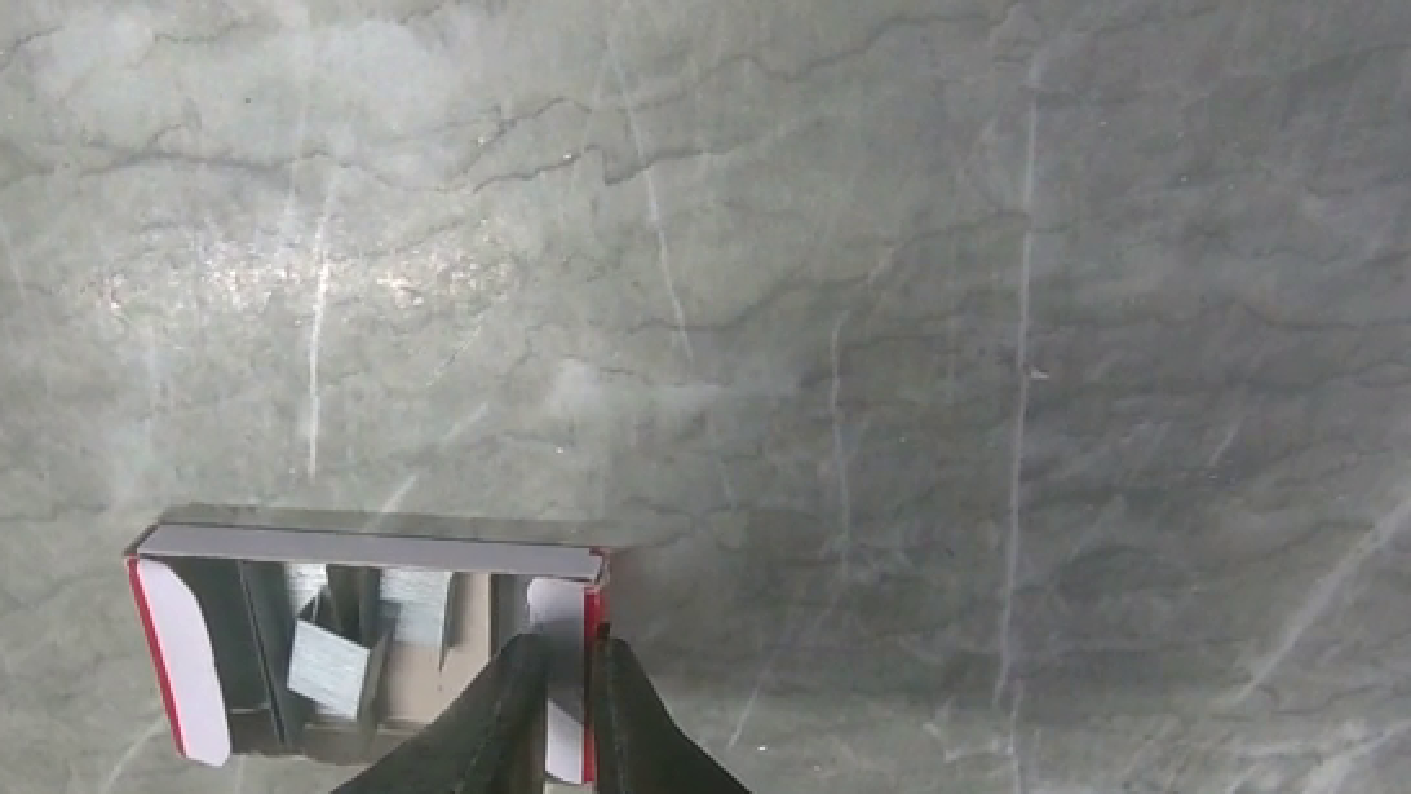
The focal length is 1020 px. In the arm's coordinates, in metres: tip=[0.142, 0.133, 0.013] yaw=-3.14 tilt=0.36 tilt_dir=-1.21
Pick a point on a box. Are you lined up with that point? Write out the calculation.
Box: pixel (311, 634)
Spot straight below the gripper: (573, 632)
Gap right in the picture ≈ -0.037 m
Gap up in the picture ≈ 0.003 m
Picture right, in the arm's axes = (cos(yaw), sin(yaw)) = (cos(-3.14), sin(-3.14)) = (-1.000, -0.002)
Picture up, in the arm's axes = (-sin(yaw), cos(yaw)) = (0.002, -1.000)
Move = gap right · picture right + gap up · picture up = -0.037 · (-1.000, -0.002) + 0.003 · (0.002, -1.000) = (0.037, -0.003) m
Goal = tip + move = (0.142, 0.133) + (0.037, -0.003) = (0.179, 0.130) m
Length of the move = √(0.037² + (-0.003)²) = 0.037 m
Lined up (within 0.02 m)? 0.037 ≥ 0.02, so no
